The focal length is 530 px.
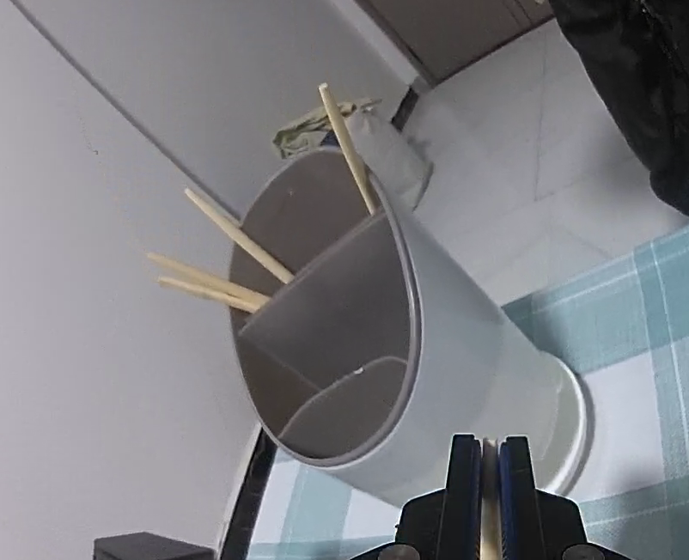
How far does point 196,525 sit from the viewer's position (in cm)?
113.4

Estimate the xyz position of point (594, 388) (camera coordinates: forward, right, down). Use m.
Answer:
(0.248, 0.128, 0.057)

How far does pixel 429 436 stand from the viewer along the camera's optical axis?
190 millimetres

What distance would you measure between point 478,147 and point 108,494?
1.463 m

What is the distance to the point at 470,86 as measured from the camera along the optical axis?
2.192 meters

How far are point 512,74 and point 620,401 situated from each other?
1978mm

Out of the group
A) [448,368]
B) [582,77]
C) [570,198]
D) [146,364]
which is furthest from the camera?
[582,77]

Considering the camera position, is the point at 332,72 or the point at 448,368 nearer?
the point at 448,368

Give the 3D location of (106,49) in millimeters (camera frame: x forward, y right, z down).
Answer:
(1405, -770, -689)

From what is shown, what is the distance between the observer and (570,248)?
0.995m

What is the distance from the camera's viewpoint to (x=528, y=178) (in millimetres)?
1297

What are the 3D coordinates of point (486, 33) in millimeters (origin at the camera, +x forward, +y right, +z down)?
(2323, 623, -1210)

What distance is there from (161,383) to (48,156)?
644 millimetres

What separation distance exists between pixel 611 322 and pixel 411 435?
0.152m

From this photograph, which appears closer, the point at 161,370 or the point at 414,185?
the point at 161,370

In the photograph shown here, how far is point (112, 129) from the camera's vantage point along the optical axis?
1.352 m

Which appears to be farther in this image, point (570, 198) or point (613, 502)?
point (570, 198)

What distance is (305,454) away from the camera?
216 millimetres

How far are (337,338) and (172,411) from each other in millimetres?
1094

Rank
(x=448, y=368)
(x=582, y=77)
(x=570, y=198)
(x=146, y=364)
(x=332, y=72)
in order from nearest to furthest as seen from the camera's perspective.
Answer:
1. (x=448, y=368)
2. (x=570, y=198)
3. (x=146, y=364)
4. (x=582, y=77)
5. (x=332, y=72)

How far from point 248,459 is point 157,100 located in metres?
1.061

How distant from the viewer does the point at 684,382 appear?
0.207m

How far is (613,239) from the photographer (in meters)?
0.917
